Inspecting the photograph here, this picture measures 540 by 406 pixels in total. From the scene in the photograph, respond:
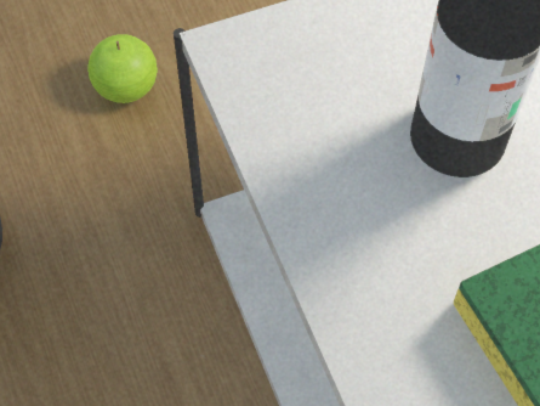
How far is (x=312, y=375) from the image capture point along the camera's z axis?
2.608ft

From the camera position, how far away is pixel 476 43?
0.510 meters

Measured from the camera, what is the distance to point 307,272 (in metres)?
0.584

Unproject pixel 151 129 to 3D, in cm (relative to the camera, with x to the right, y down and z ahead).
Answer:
(-10.8, -6.7, 92.6)

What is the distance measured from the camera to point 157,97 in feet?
3.094

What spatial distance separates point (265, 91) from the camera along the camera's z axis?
25.49 inches

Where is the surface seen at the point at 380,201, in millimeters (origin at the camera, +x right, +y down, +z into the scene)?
(66, -1, 608)

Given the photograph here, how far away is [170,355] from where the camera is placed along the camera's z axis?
2.682ft

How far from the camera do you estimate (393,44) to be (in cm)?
66.7

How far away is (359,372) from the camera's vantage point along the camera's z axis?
0.554 meters

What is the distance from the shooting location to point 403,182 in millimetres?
614
